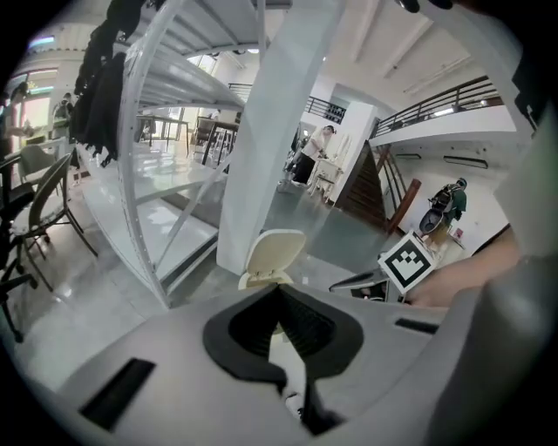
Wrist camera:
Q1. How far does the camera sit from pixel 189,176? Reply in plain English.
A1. Along the camera's viewing axis, pixel 189,176 is 54.9 centimetres out.

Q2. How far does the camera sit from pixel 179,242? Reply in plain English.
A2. Along the camera's viewing axis, pixel 179,242 is 71.4 centimetres out.

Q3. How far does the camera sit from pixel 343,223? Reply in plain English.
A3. Along the camera's viewing axis, pixel 343,223 is 184.5 centimetres out.

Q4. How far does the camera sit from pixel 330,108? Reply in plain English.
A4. Along the camera's viewing axis, pixel 330,108 is 443.9 centimetres out.

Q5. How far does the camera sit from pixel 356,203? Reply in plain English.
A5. Along the camera's viewing axis, pixel 356,203 is 253.3 centimetres out.

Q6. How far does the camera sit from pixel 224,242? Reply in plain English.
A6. Along the camera's viewing axis, pixel 224,242 is 79.6 centimetres out.

